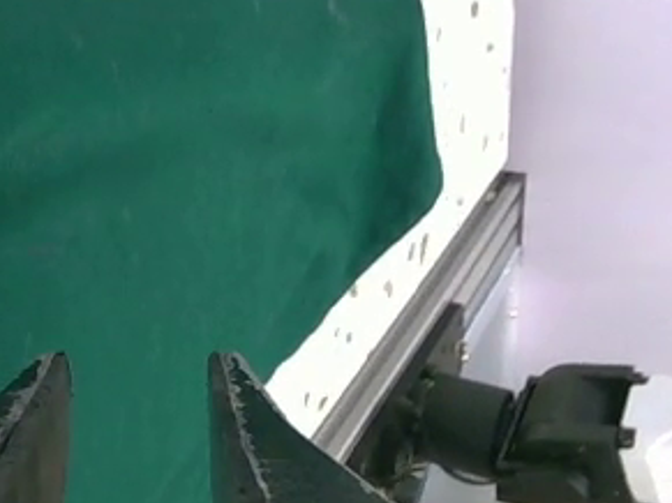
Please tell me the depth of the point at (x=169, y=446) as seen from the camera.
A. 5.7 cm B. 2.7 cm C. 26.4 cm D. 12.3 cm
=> C
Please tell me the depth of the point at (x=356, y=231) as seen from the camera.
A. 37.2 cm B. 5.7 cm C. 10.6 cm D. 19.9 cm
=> A
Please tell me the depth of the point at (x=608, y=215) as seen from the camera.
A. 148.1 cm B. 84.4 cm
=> B
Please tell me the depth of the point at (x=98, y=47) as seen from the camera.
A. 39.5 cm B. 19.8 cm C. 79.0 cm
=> B
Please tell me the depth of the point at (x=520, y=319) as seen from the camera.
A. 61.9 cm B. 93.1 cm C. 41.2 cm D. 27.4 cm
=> B
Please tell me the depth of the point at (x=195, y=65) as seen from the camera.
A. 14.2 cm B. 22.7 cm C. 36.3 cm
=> B
